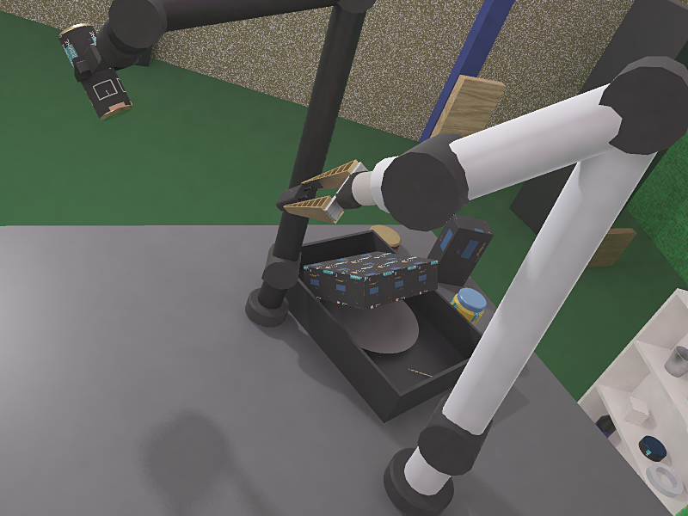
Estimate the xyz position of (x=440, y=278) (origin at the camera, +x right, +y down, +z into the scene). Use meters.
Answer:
(0.236, 0.049, 1.476)

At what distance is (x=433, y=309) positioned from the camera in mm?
1327

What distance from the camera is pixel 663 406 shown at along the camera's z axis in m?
2.15

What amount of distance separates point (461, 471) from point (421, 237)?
848 mm

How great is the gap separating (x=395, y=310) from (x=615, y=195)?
722mm

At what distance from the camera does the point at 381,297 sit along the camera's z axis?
3.741 feet

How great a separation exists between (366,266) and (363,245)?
0.23 metres

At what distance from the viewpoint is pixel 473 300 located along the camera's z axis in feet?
4.22

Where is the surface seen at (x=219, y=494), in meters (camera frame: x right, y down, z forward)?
(-0.177, 0.336, 0.862)

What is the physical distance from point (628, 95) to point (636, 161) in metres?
0.07

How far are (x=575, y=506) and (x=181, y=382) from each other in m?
0.72

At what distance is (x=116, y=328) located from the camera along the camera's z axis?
103.1cm

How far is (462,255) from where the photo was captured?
144.1 cm

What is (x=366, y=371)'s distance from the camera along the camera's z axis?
3.543ft

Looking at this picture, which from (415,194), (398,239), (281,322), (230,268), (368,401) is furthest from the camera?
(398,239)

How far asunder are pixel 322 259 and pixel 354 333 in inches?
8.48

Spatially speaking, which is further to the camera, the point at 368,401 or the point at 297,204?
the point at 368,401

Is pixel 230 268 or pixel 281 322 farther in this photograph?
pixel 230 268

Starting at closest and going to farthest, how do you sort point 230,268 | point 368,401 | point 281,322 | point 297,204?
1. point 297,204
2. point 368,401
3. point 281,322
4. point 230,268

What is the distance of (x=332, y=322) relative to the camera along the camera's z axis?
1125 mm

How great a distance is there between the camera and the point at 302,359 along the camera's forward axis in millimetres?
1123

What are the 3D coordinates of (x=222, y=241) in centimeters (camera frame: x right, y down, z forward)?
(-26.5, -3.6, 131.8)
